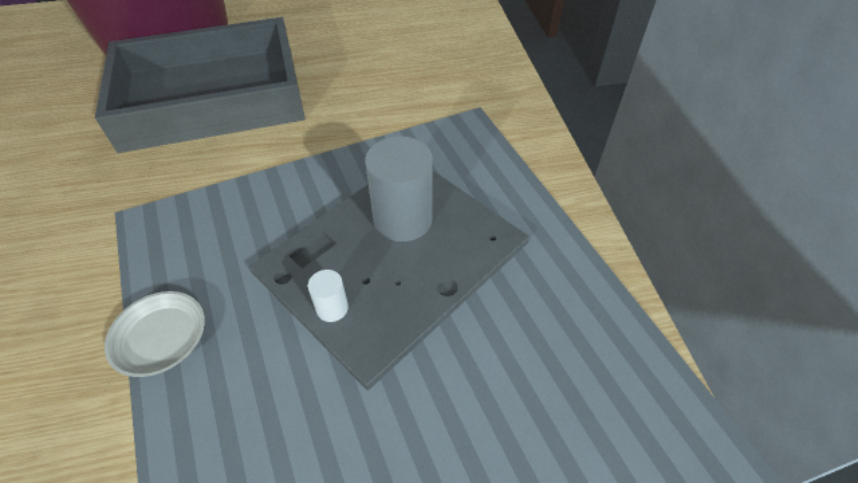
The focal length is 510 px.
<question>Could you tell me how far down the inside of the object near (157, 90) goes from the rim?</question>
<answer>Roughly 1.3 inches.</answer>
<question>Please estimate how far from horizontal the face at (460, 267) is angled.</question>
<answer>Roughly 0 deg.</answer>
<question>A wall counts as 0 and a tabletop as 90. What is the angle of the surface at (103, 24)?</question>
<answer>Roughly 4 deg.</answer>
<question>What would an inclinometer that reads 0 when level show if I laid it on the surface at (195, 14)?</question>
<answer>Roughly 86 deg.</answer>
